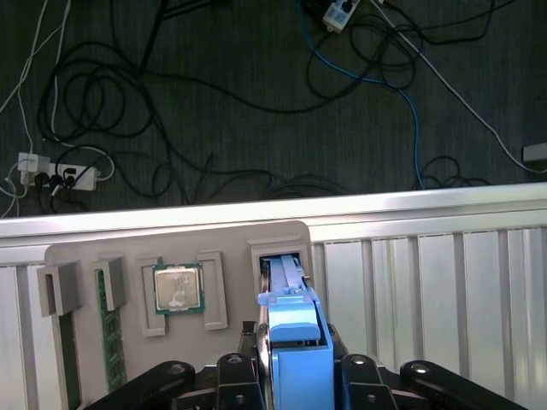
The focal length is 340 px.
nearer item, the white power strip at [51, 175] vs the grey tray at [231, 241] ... The grey tray.
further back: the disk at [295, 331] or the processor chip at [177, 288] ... The processor chip.
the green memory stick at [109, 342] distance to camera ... 0.24m.
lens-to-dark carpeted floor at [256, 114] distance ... 1.09m.
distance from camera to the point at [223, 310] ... 0.26m.
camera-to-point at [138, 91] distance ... 1.08m.
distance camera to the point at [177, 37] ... 1.08m.
